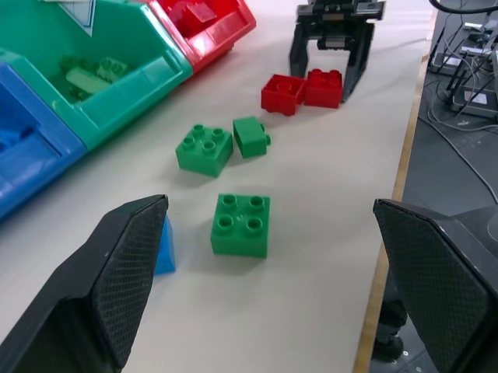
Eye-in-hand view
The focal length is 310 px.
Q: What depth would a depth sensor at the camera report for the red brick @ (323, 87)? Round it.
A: 26 centimeters
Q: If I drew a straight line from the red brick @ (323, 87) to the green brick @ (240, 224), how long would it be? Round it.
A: 16 centimeters
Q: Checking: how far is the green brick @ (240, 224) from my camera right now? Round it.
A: 17 centimeters
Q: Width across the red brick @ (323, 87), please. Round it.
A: 3 centimeters
